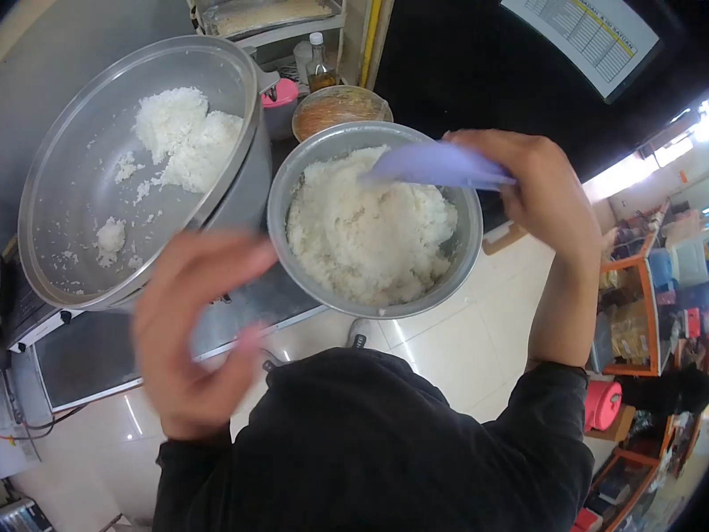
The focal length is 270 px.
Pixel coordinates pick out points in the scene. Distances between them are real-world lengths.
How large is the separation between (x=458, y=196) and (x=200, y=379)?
49.1 centimetres

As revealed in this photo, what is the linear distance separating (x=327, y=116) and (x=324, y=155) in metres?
0.144

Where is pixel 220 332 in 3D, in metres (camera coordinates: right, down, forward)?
(-0.321, 0.161, 0.585)

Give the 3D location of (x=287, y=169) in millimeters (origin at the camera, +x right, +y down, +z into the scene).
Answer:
(-110, -162, 427)

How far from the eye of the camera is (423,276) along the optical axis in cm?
49.6

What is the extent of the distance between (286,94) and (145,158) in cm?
36.8

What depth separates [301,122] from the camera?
22.42 inches

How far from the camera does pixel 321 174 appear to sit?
0.463 m

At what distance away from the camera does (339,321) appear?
1.650 meters

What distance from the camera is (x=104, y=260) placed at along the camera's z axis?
0.371 meters

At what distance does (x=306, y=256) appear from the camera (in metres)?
0.458

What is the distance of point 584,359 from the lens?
0.756 ft

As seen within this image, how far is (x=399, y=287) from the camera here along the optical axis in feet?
1.560

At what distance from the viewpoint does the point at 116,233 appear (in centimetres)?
36.9

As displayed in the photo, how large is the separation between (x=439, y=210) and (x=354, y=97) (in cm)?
37.1

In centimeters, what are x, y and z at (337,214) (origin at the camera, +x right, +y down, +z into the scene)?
(-2.6, -7.9, 41.1)

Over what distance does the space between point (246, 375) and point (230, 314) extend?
20.23 inches
